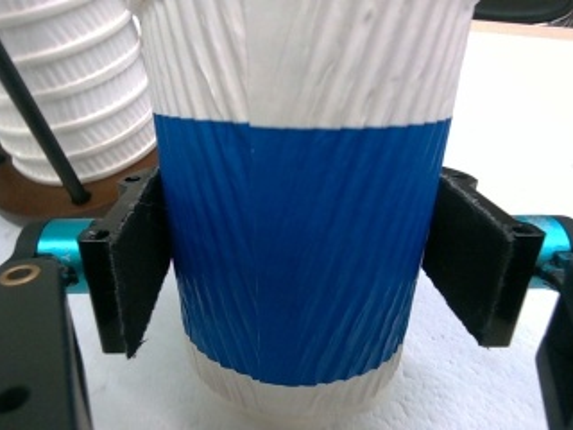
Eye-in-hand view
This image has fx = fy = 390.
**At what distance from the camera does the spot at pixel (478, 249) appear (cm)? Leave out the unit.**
8.4

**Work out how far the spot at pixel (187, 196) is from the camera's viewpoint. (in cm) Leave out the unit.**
7.4

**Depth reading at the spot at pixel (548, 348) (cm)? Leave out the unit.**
7.6

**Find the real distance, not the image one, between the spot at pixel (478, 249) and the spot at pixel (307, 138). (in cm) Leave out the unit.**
4.8

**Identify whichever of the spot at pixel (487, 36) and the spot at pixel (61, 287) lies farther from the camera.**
spot at pixel (487, 36)

